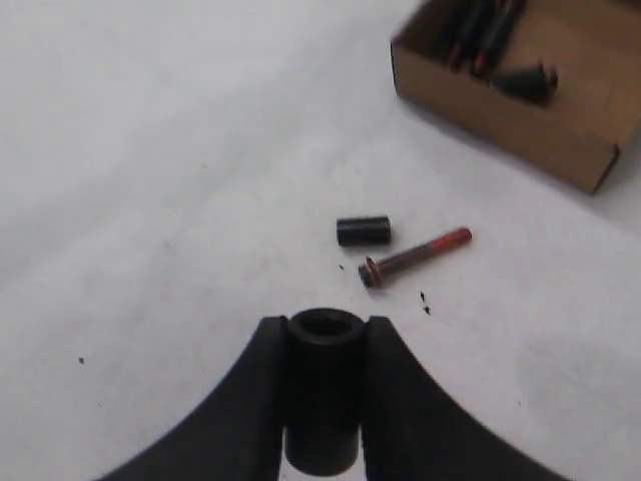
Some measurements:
> How far away from the viewer does the black sleeve seen at [323, 402] sit? Measure in cm.
10.9 cm
> Can you tell how far point [616, 225] is from the camera? Measure in cm.
30.3 cm
> I'd like the distance from the camera to point [446, 28]. Measure in cm.
35.4 cm
